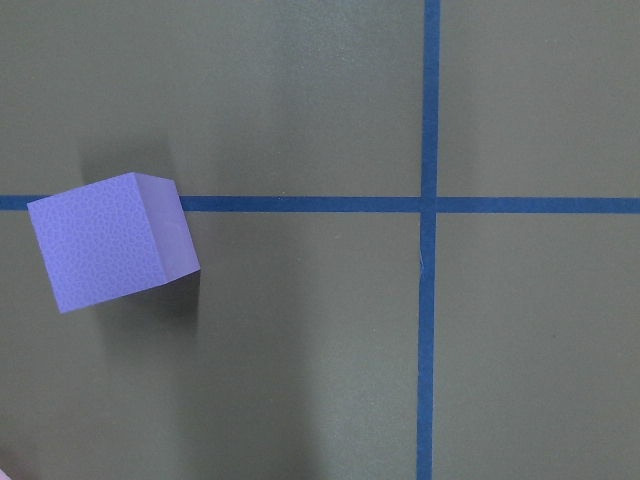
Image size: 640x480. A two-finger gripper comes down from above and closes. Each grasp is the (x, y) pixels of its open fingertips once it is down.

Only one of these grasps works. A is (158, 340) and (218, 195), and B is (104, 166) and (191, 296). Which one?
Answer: B

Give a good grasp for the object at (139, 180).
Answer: [[93, 311], [153, 166]]

